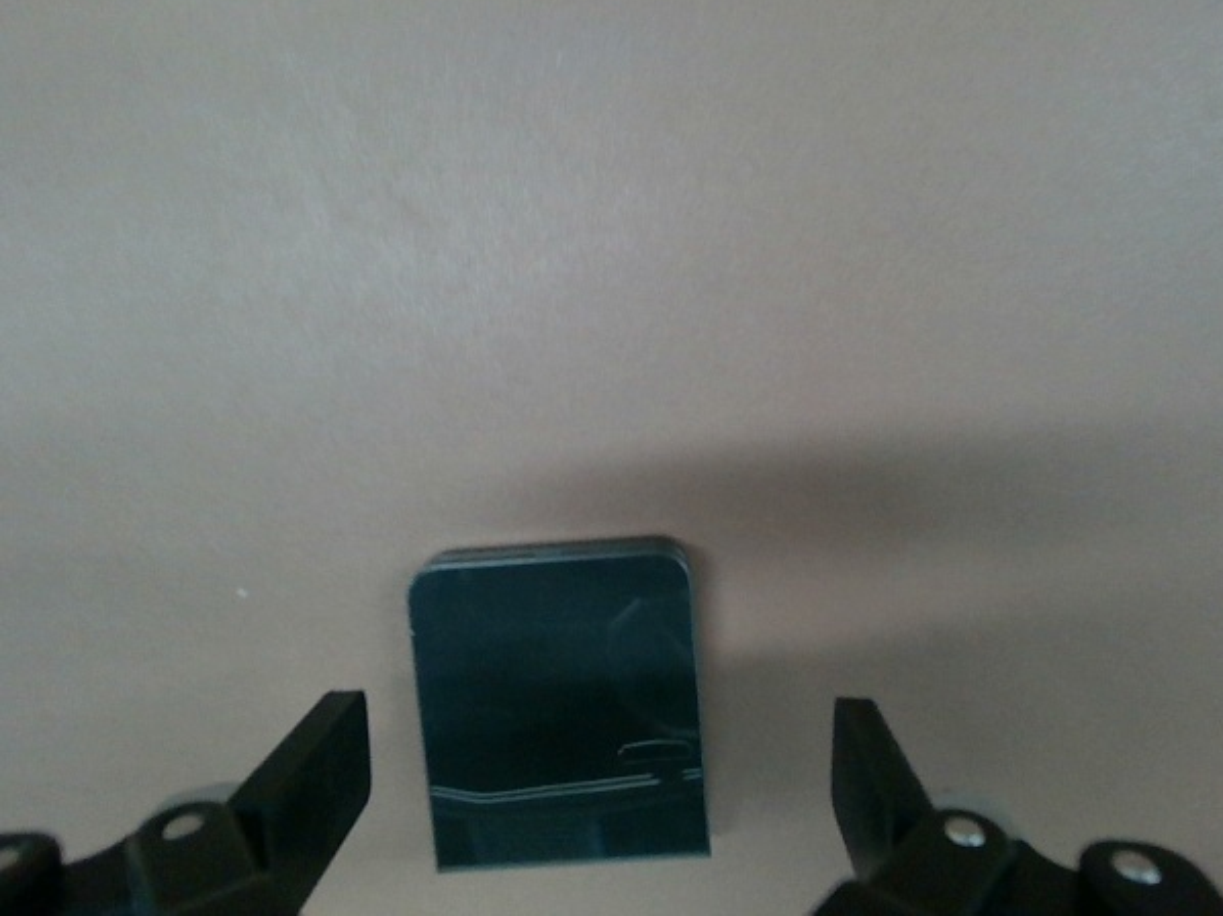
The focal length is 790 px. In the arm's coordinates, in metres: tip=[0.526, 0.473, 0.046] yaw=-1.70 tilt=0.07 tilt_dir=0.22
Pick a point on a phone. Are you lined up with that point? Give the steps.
Phone: at (553, 649)
Going straight down, the gripper lands at: (618, 656)
Gap right in the image ≈ -0.017 m
Gap up in the image ≈ 0.003 m
Image right, in the arm's axes = (cos(yaw), sin(yaw)) = (cos(-1.70), sin(-1.70)) = (-0.129, -0.992)
Image up, in the arm's axes = (-sin(yaw), cos(yaw)) = (0.992, -0.129)
Move = gap right · image right + gap up · image up = -0.017 · (-0.129, -0.992) + 0.003 · (0.992, -0.129) = (0.005, 0.016) m
Target = tip + move = (0.526, 0.473) + (0.005, 0.016) = (0.531, 0.489) m
Length of the move = √(0.005² + 0.016²) = 0.017 m
Lined up (within 0.02 m)? 0.017 < 0.02, so yes
